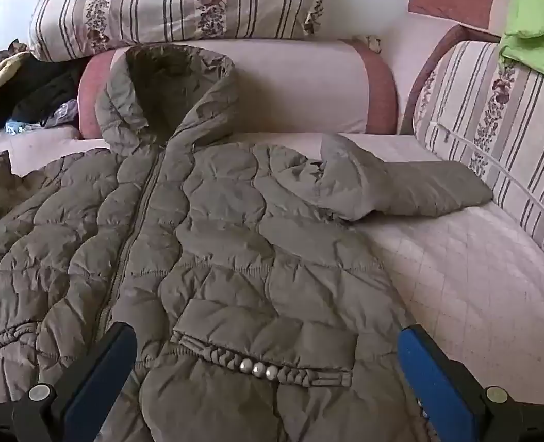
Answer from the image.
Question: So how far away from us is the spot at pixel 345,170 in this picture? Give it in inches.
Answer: That's 16.0in.

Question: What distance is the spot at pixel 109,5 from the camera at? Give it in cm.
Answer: I'd estimate 55.0cm.

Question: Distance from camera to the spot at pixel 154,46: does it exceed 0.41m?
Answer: yep

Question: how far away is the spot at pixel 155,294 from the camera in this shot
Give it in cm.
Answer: Close to 25.7cm.

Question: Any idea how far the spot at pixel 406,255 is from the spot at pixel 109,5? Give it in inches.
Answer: Approximately 31.5in.

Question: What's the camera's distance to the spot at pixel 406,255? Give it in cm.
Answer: Approximately 38.0cm.

